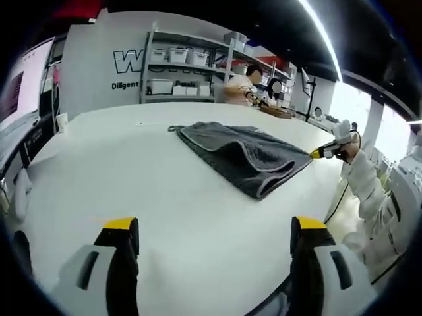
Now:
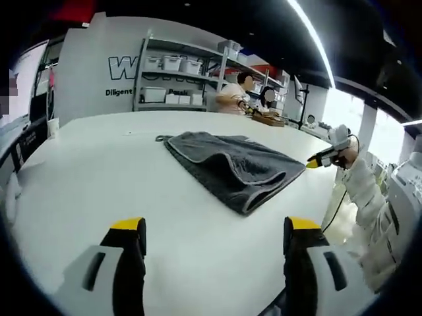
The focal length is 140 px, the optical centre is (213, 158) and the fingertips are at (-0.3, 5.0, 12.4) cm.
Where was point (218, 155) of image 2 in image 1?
[233, 143]
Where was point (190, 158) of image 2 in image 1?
[205, 147]
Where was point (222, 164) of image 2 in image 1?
[236, 152]
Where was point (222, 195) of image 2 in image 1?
[236, 181]
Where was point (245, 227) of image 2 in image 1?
[258, 211]
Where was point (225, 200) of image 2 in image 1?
[240, 185]
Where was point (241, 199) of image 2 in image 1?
[255, 184]
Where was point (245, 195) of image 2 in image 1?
[258, 180]
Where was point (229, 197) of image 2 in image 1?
[243, 183]
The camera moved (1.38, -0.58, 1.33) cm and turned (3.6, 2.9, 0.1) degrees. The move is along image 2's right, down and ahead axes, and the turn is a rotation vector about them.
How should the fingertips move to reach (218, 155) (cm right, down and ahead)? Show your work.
Same point in image 1: (233, 143)
Lens distortion: small
Corrected for the turn = (233, 143) rotated by (-3.6, -2.9, -0.1) degrees = (226, 152)
Disparity in x = 226 - 218 = 8 px, too small to triangulate
Depth by eye ≈ 26.1 cm
Right of the camera = (x - centre x) × depth / focal length = (218 - 213) × 26.1 / 140 = 0.9 cm
Down from the camera = (y - centre y) × depth / focal length = (155 - 158) × 26.1 / 140 = -0.6 cm
Offset = (right, down, depth) - fingertips = (0.9, -0.6, 26.1) - (-0.3, 5.0, 12.4) = (1.2, -5.6, 13.7) cm
Would closing now pinch that exact spot? no
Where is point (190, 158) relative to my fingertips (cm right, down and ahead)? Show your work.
Same point in image 1: (205, 147)
Lens distortion: small
Corrected for the turn = (205, 147) rotated by (-3.6, -2.9, -0.1) degrees = (198, 156)
Disparity in x = 198 - 190 = 8 px, too small to triangulate
Depth by eye ≈ 32.1 cm
Right of the camera = (x - centre x) × depth / focal length = (190 - 213) × 32.1 / 140 = -5.3 cm
Down from the camera = (y - centre y) × depth / focal length = (158 - 158) × 32.1 / 140 = 0.0 cm
Offset = (right, down, depth) - fingertips = (-5.3, 0.0, 32.1) - (-0.3, 5.0, 12.4) = (-5.0, -5.0, 19.7) cm
Would closing now pinch that exact spot? no
